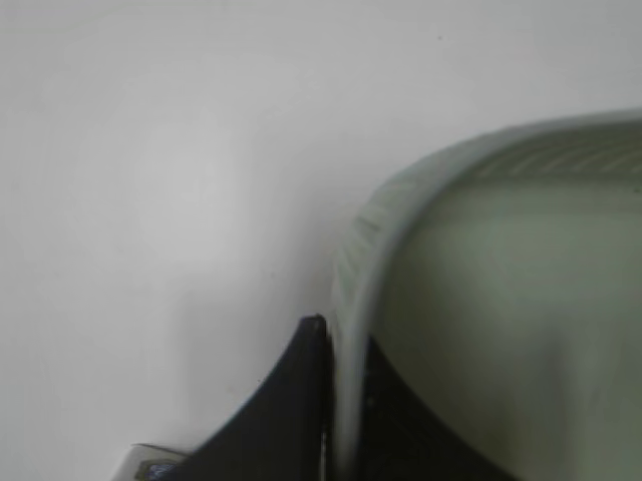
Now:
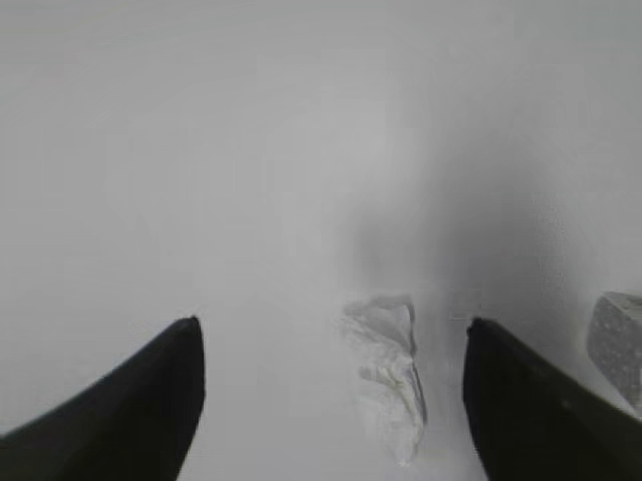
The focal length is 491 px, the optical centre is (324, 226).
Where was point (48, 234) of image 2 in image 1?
out of view
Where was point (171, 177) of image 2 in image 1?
out of view
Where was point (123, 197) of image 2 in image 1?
out of view
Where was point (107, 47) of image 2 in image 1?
out of view
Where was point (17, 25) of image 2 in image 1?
out of view
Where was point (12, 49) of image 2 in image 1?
out of view
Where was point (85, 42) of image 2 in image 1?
out of view
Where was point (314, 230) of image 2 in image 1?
out of view
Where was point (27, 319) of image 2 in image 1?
out of view
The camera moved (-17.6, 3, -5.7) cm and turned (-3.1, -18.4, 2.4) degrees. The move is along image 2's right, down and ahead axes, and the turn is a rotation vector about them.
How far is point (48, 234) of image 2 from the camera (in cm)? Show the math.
Match in image 1: out of view, so can't triangulate
Depth by eye ≈ 37.1 cm
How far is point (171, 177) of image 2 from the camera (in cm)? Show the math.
Match in image 1: out of view, so can't triangulate
Depth by eye ≈ 34.6 cm
